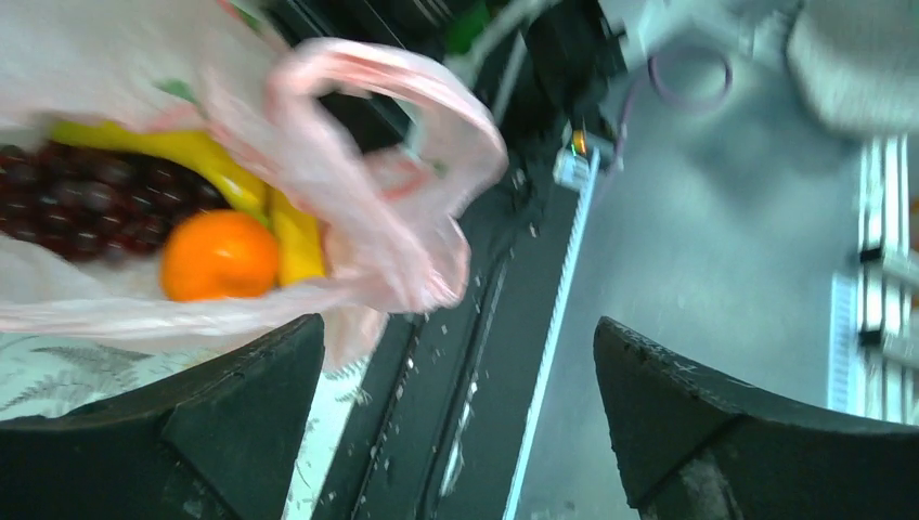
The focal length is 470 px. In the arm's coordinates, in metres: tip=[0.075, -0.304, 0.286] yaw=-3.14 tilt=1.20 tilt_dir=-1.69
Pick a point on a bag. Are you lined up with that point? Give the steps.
Bag: pixel (160, 65)
Where the gripper would land, going straight down: (368, 380)
Offset right in the picture: about -0.147 m
Offset up in the picture: about 0.168 m
Picture right, in the arm's axes = (cos(yaw), sin(yaw)) = (cos(-3.14), sin(-3.14)) = (-1.000, -0.002)
Picture up, in the arm's axes = (-sin(yaw), cos(yaw)) = (0.002, -1.000)
Move = offset right * picture right + offset up * picture up = -0.147 * (-1.000, -0.002) + 0.168 * (0.002, -1.000) = (0.147, -0.168) m
Goal = tip + move = (0.075, -0.304) + (0.147, -0.168) = (0.222, -0.472) m
Distance to move = sqrt(0.147^2 + (-0.168)^2) = 0.223 m
Lined up (within 0.02 m)? 0.223 >= 0.02, so no
